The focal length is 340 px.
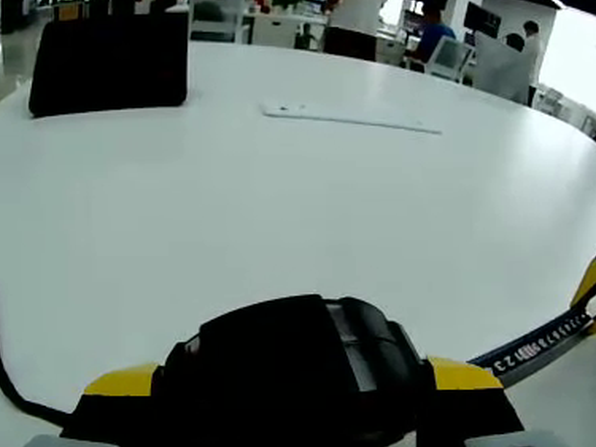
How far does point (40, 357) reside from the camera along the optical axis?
5.05 inches

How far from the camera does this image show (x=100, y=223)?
21.1 cm

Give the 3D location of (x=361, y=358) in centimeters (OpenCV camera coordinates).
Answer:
(1.7, 3.6, 8.3)

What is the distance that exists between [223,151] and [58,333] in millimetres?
224

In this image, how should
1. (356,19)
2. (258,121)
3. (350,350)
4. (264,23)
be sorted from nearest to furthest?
(350,350), (258,121), (356,19), (264,23)

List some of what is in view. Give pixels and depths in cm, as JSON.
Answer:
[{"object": "black tape measure", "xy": [286, 395], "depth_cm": 7.6}]

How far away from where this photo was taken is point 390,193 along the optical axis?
303 millimetres

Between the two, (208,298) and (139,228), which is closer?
(208,298)

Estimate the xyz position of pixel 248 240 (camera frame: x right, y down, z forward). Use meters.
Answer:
(-0.033, 0.012, 0.227)

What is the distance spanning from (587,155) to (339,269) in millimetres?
916

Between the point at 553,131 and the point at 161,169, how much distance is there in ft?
3.36

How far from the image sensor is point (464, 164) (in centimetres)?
39.2

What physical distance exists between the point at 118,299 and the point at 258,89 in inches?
15.81

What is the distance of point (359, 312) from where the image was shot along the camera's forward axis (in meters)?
0.10

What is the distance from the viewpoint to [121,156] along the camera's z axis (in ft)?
0.92

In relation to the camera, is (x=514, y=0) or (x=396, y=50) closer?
(x=396, y=50)

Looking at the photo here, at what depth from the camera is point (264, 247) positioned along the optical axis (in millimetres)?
224

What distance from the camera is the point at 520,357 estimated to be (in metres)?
0.17
